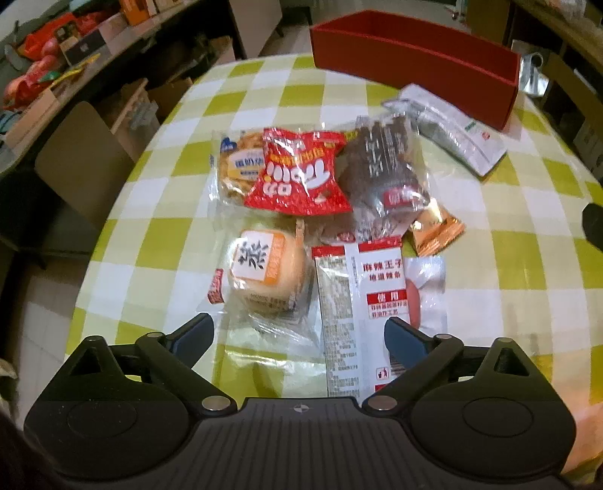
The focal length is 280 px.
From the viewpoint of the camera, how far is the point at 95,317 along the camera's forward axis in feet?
0.746

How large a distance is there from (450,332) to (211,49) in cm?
77.5

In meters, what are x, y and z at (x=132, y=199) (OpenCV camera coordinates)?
(-0.200, -0.066, 0.288)

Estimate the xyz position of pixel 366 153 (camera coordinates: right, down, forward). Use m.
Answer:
(0.055, -0.086, 0.223)

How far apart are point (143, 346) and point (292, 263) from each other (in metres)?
0.111

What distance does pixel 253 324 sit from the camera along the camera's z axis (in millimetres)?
205

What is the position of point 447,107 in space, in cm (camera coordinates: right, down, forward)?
(16.2, -16.3, 25.2)

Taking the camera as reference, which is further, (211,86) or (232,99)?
(211,86)

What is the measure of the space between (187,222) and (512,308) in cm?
29.8

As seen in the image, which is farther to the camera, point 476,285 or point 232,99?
point 232,99

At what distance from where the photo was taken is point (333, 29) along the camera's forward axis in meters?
0.327

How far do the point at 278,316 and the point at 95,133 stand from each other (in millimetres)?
317

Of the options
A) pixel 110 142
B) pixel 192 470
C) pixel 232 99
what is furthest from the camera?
pixel 232 99

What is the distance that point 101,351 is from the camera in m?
0.073

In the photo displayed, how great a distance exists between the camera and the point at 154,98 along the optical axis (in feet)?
1.676

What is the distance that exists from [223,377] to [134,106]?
44.3 centimetres

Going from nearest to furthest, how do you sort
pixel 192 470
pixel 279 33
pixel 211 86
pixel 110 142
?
pixel 192 470 < pixel 110 142 < pixel 211 86 < pixel 279 33

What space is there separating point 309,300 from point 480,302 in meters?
0.133

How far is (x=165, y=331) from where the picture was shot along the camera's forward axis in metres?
0.212

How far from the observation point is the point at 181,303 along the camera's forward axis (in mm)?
221

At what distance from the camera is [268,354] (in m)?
0.195

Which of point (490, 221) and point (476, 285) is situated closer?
point (476, 285)

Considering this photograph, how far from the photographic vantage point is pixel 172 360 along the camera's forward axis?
0.078 metres
